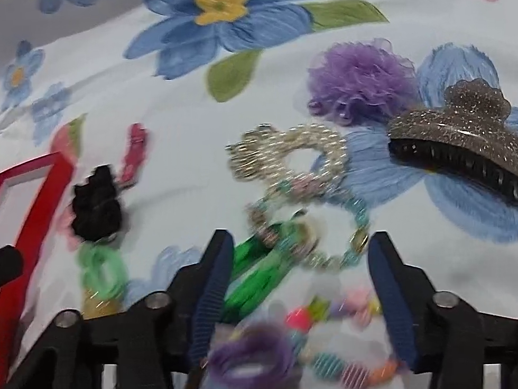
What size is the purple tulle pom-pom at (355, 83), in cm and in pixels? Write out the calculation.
True size ≈ 8.0 cm
Opposite edges: (307, 88), (416, 78)
Size in the image = √((416 − 307)² + (88 − 78)²) = 109 px
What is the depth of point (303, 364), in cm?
13.7
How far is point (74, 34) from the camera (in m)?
0.423
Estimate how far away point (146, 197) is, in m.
0.236
